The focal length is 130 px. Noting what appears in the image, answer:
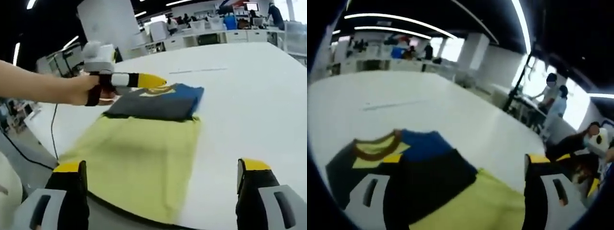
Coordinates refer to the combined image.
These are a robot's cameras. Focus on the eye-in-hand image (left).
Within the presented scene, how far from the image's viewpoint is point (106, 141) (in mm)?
350

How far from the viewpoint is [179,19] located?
559.1 cm

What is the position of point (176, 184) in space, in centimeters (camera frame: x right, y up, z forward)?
(3.5, -11.4, 19.7)

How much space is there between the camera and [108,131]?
0.39 metres

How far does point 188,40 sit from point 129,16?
181.2cm

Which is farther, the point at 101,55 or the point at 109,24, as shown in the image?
the point at 109,24

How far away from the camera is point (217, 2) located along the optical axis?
15.101ft

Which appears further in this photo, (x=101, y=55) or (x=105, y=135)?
(x=105, y=135)

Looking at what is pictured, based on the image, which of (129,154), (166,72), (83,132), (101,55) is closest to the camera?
(101,55)

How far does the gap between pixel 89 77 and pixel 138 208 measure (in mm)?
257

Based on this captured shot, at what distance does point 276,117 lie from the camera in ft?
0.70

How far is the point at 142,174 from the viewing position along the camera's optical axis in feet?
0.79

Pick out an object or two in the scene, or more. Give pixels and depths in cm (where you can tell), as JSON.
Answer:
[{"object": "cable", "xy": [52, 128]}, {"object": "yellow template", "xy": [139, 154], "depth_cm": 28.3}, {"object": "white table", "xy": [266, 115], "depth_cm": 23.3}]

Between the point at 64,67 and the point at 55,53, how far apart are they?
93.8 cm

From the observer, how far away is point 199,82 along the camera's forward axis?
1.522 feet

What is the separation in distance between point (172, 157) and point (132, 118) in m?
0.19

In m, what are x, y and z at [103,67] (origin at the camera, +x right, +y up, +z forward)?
(-0.106, 0.097, 0.260)

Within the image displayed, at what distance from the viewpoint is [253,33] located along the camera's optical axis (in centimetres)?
145.5
